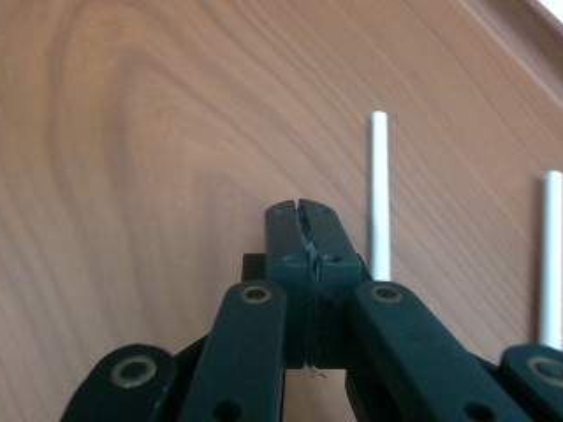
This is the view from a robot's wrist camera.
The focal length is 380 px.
Operator: How much distance separates the camera from pixel (312, 194)?
A: 80 mm
B: 50 mm
C: 126 mm
Robot: C
Operator: Can you tell how far pixel (29, 310) is from the camera?
A: 116 mm
B: 417 mm
C: 272 mm
D: 177 mm
Robot: A
Operator: Give me the direct distance from pixel (372, 208) to pixel (463, 236).
A: 15 mm
B: 30 mm
Robot: B
Operator: distance from camera to pixel (372, 208)?
A: 60 mm
B: 124 mm
C: 86 mm
Robot: B
Operator: Distance from pixel (29, 310) to pixel (219, 192)?
A: 100 mm
B: 70 mm
Robot: B
Operator: Tell me the distance from the viewpoint to pixel (421, 20).
A: 77 mm
B: 143 mm
C: 264 mm
Robot: B
Operator: distance from pixel (421, 20) to pixel (312, 194)?
A: 121 mm
B: 79 mm
C: 52 mm
Robot: B
